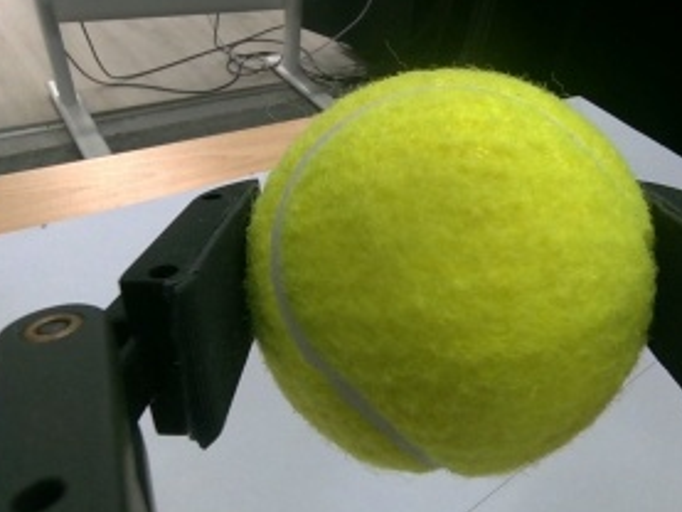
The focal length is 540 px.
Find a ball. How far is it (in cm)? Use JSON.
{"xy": [454, 269], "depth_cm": 7.6}
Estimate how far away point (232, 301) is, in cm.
9.1
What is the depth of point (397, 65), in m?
2.01
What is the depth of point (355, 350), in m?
0.08
